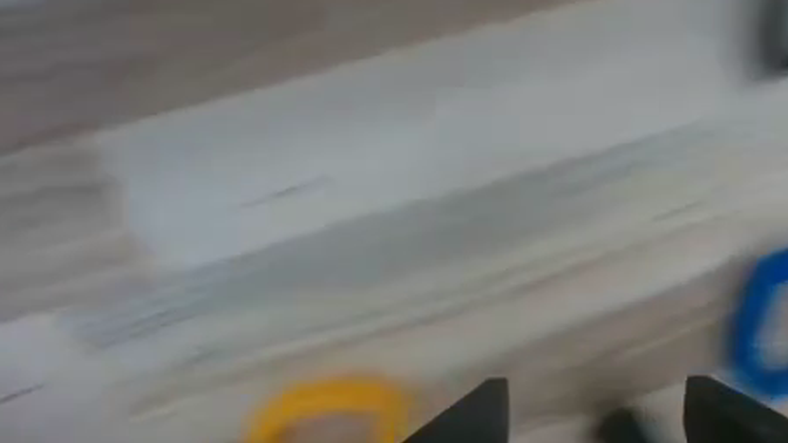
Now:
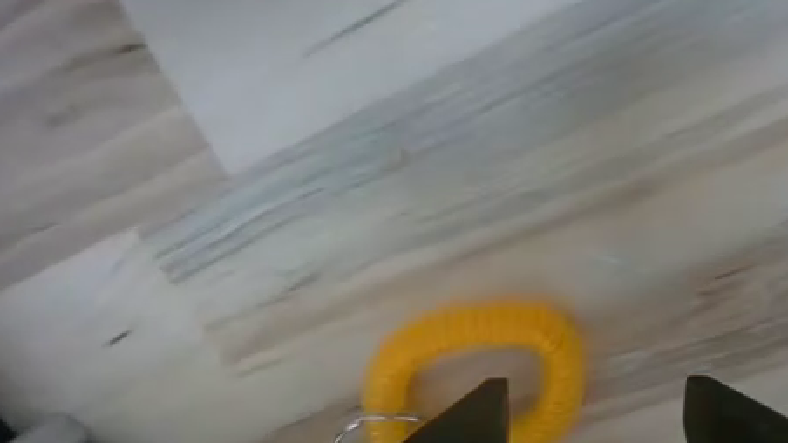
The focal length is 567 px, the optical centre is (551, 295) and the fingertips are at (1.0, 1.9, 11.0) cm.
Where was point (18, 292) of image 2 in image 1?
out of view
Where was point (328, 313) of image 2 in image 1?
[223, 379]
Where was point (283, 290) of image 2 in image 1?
[189, 360]
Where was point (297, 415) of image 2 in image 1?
out of view
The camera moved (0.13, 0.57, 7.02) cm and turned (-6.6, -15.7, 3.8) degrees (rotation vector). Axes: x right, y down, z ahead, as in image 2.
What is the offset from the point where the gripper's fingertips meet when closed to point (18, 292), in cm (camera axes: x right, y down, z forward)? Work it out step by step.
Match in image 1: out of view, so can't triangulate
Depth by eye ≈ 13.7 cm
Right of the camera ≈ -13.1 cm
Down from the camera ≈ -0.1 cm
From the fingertips = (right, down, depth) - fingertips = (-13.1, -0.1, 13.7) - (1.0, 1.9, 11.0) = (-14.1, -2.0, 2.7) cm
If I closed now, would that point be between the fingertips? no
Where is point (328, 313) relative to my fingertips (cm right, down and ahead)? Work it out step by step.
Match in image 1: (223, 379)
Lens distortion: small
Corrected for the turn = (223, 379) rotated by (6.6, 15.7, -3.8) degrees = (412, 322)
Disparity in x = 412 - 328 = 84 px
Pixels from centre = 412 - 551 = -139 px
Depth = (focal length × move right - pixels from centre × move ahead) / disparity = (567 × 0.13 - (-139) × 7.02) / 84 = (73.71 - (-975.78)) / 84 = 1049.49 / 84 = 12.5 cm
Right of the camera = (x - centre x) × depth / focal length = (328 - 551) × 12.5 / 567 = -4.9 cm
Down from the camera = (y - centre y) × depth / focal length = (313 - 295) × 12.5 / 567 = 0.4 cm
From the fingertips = (right, down, depth) - fingertips = (-4.9, 0.4, 12.5) - (1.0, 1.9, 11.0) = (-5.9, -1.5, 1.5) cm
If I closed now, would that point be between the fingertips? no
